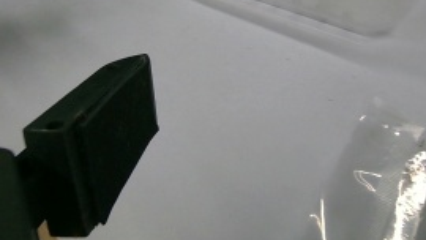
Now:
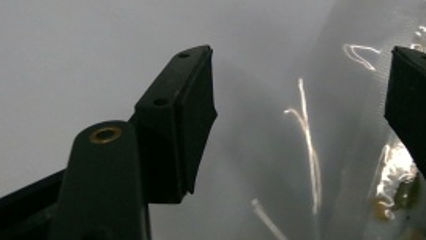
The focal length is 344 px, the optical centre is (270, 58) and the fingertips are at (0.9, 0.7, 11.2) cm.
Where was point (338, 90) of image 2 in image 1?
[348, 204]
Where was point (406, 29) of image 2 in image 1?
[400, 161]
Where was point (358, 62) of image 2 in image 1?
[364, 185]
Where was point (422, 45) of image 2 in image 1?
[410, 173]
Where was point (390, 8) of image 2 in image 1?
[389, 146]
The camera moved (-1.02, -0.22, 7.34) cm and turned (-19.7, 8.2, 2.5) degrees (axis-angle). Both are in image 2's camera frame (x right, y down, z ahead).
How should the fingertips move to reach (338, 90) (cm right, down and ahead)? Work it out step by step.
Match in image 1: (348, 204)
Lens distortion: small
Corrected for the turn = (348, 204) rotated by (19.7, -8.2, -2.5) degrees = (296, 74)
Parallax in x = 296 - 338 = -42 px
Pixels from centre = 296 - 270 = 26 px
Depth = (focal length * move right - pixels from centre * move ahead) / parallax = (344 * (-1.02) - 26 * 7.34) / (-42) = (-350.88 - 190.84) / (-42) = -541.72 / (-42) = 12.9 cm
Right of the camera = (x - centre x) * depth / focal length = (338 - 270) * 12.9 / 344 = 2.6 cm
Down from the camera = (y - centre y) * depth / focal length = (90 - 58) * 12.9 / 344 = 1.2 cm
Offset = (right, down, depth) - fingertips = (2.6, 1.2, 12.9) - (0.9, 0.7, 11.2) = (1.7, 0.5, 1.7) cm
Is that point where the fingertips would close? maybe
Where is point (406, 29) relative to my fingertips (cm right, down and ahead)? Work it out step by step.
Match in image 1: (400, 161)
Lens distortion: small
Corrected for the turn = (400, 161) rotated by (19.7, -8.2, -2.5) degrees = (344, 34)
Parallax in x = 344 - 406 = -62 px
Pixels from centre = 344 - 270 = 74 px
Depth = (focal length * move right - pixels from centre * move ahead) / parallax = (344 * (-1.02) - 74 * 7.34) / (-62) = (-350.88 - 543.16) / (-62) = -894.04 / (-62) = 14.4 cm
Right of the camera = (x - centre x) * depth / focal length = (406 - 270) * 14.4 / 344 = 5.7 cm
Down from the camera = (y - centre y) * depth / focal length = (29 - 58) * 14.4 / 344 = -1.2 cm
Offset = (right, down, depth) - fingertips = (5.7, -1.2, 14.4) - (0.9, 0.7, 11.2) = (4.8, -1.9, 3.2) cm
Is that point where the fingertips would close? no
